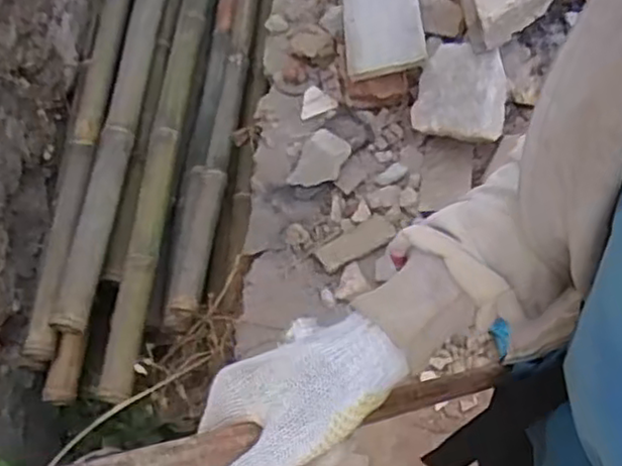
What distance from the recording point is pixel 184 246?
1764mm

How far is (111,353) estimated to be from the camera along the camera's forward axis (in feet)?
5.363

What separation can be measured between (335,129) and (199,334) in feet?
1.827

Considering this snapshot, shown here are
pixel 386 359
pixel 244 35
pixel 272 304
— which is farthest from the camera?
pixel 244 35

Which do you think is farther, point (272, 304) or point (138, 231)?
point (138, 231)

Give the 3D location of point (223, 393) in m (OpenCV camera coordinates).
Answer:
(-0.048, 0.090, 0.398)

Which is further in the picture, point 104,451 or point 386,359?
point 104,451

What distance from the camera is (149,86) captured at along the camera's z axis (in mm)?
1874

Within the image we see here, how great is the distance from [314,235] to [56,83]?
83.6 cm

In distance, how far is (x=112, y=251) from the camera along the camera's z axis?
1791 mm

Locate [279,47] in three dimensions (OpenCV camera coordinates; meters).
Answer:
(-0.070, -0.444, 1.779)

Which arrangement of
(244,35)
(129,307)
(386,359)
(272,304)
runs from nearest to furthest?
(386,359)
(272,304)
(129,307)
(244,35)

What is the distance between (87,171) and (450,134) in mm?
883

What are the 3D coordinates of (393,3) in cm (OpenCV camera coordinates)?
(18.9, -51.3, 162.6)

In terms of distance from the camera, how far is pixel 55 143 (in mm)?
1929

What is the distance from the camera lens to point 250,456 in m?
0.370

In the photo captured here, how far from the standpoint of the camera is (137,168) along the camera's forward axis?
1.823 meters

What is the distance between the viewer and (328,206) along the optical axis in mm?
1576

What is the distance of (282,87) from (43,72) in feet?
1.960

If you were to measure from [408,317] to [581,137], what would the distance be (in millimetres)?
150

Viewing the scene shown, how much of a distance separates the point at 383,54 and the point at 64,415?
1.201 m

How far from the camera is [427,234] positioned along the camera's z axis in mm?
426
